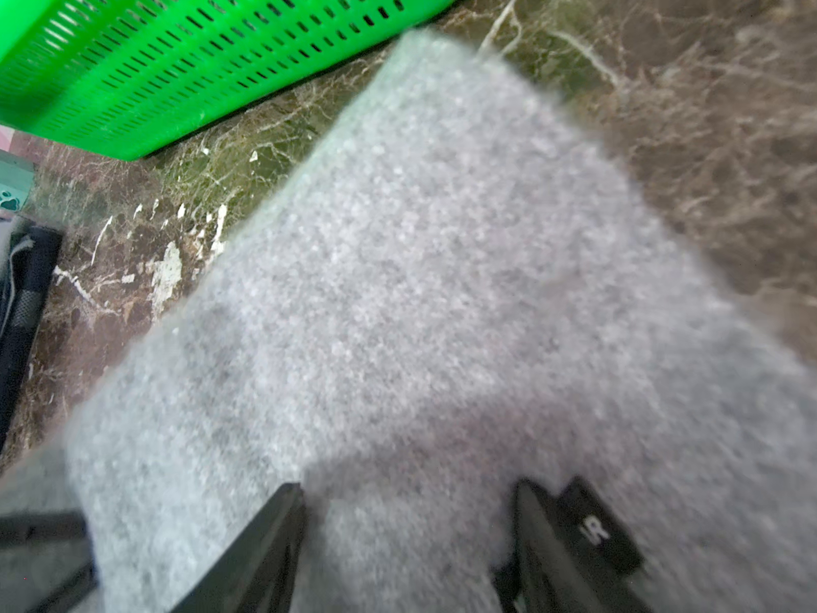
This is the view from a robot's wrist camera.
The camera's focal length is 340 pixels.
How far away is the green basket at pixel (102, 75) from the hand's fingertips? In meters, please. No need to be exact. Answer in a sentence.
The green basket is 0.23 m away.
